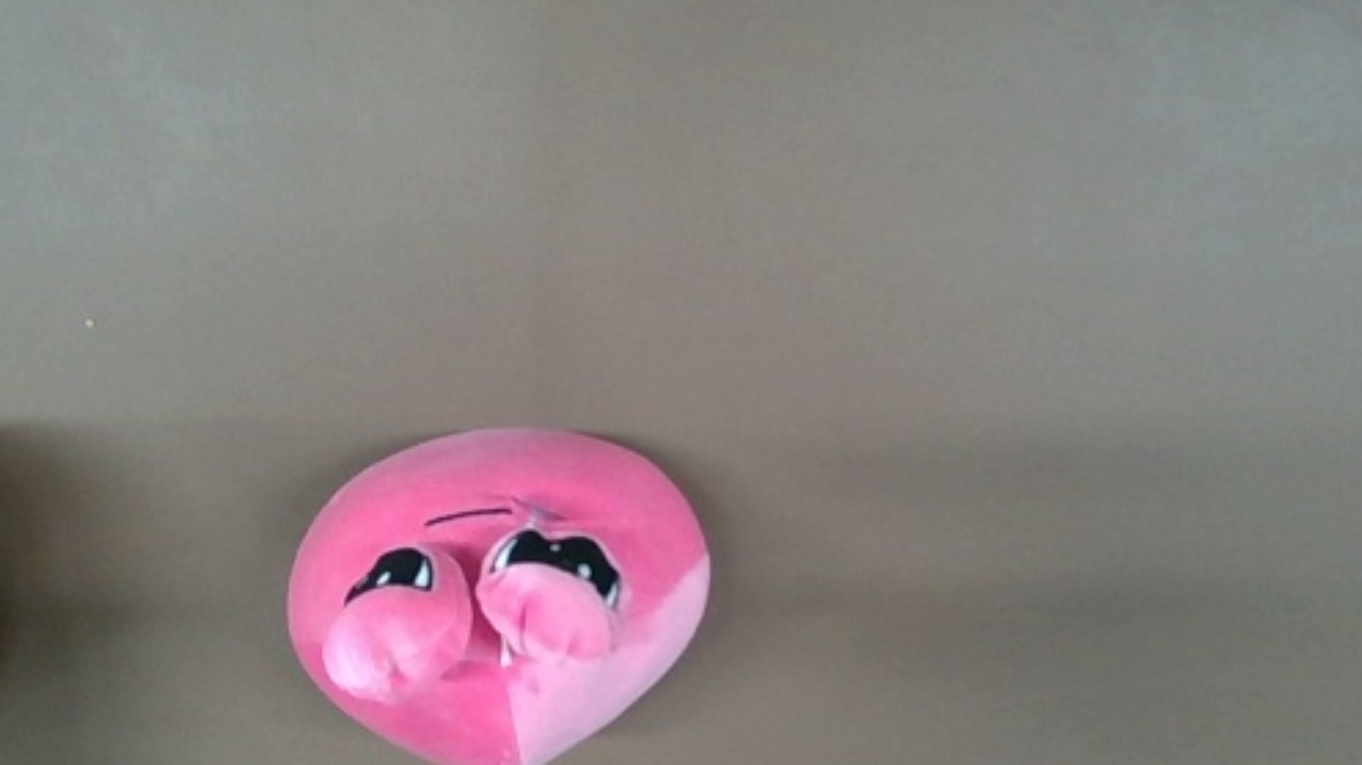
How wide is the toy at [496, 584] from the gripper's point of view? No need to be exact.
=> Roughly 164 millimetres
